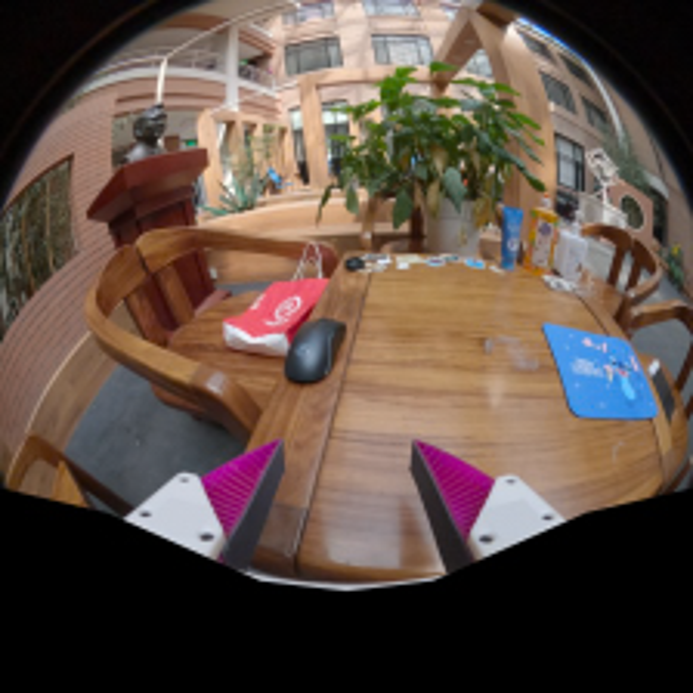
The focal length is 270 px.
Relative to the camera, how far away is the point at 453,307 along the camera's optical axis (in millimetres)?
442

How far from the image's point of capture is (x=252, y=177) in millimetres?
4935

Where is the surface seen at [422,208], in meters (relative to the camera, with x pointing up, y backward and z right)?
(0.557, -0.973, 0.307)

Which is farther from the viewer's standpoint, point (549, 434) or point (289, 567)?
point (549, 434)

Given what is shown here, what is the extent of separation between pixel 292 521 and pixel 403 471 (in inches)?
4.40

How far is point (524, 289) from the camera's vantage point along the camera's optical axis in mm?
489

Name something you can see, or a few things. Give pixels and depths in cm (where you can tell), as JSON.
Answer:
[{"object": "potted plant", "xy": [428, 150], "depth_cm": 74.7}, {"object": "dark grey mouse", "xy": [314, 348], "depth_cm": 34.0}, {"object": "blue bottle", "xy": [512, 233], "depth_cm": 51.6}, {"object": "red book", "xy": [276, 310], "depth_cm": 74.5}, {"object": "blue mouse mat", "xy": [598, 369]}, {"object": "wooden armchair", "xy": [150, 335]}]

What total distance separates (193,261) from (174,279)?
755 millimetres

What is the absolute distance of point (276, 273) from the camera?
184.8cm

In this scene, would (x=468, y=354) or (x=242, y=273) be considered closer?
(x=468, y=354)

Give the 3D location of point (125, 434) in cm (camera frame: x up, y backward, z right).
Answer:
(-42.1, -88.7, -104.8)

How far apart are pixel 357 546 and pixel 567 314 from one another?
54.7 cm

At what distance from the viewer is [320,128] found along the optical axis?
344.2cm

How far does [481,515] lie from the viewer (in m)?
0.074

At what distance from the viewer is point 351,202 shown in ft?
3.405

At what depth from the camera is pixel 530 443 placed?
0.227 meters

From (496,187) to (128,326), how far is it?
1985 mm

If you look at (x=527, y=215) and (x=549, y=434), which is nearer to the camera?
(x=549, y=434)
